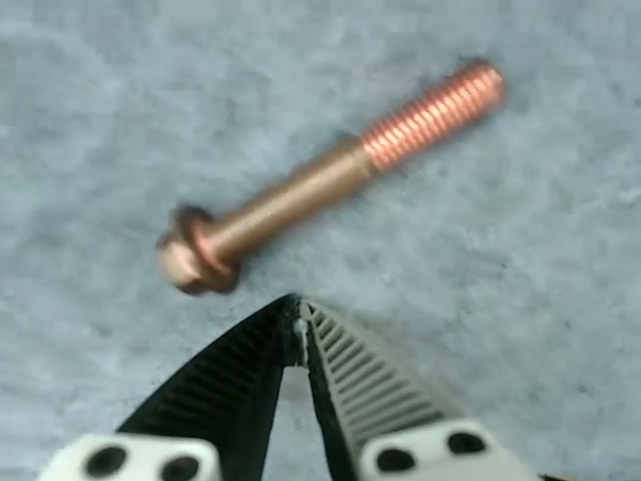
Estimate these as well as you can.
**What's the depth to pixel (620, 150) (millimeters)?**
99 millimeters.

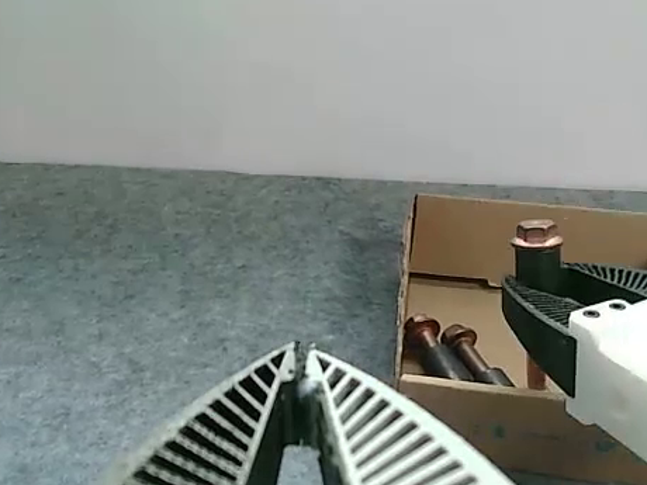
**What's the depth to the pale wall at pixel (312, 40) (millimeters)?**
452 millimeters.

